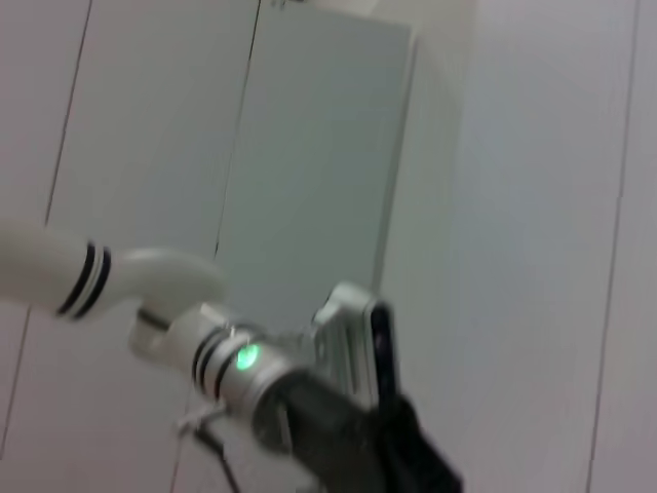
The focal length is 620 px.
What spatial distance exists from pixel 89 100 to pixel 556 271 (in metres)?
0.991

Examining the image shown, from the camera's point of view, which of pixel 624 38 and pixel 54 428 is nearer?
pixel 624 38

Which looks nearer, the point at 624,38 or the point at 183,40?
the point at 624,38

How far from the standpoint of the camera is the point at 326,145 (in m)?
1.368

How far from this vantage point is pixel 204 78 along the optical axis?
1.332 metres

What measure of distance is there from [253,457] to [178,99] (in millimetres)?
758

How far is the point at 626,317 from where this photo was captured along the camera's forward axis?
2.002 ft

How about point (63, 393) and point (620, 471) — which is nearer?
point (620, 471)

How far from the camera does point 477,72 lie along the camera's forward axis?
40.64 inches

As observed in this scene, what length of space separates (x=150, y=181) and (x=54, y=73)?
0.941ft

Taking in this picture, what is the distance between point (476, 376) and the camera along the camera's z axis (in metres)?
0.856

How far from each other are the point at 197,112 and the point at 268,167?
187 millimetres

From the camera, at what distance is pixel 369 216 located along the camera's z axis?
1369 millimetres

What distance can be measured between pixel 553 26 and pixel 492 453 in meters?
0.562

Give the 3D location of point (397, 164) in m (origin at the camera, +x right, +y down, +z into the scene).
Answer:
(0.137, -0.185, 1.367)

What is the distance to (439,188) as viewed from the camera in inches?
43.07

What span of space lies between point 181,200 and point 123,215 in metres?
0.116

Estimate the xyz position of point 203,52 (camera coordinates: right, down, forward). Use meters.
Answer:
(-0.283, -0.421, 1.342)

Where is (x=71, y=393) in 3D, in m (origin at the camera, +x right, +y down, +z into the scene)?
(-0.514, 0.282, 1.220)

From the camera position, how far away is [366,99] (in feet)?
4.605

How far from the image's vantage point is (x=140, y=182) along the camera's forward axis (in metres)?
1.276
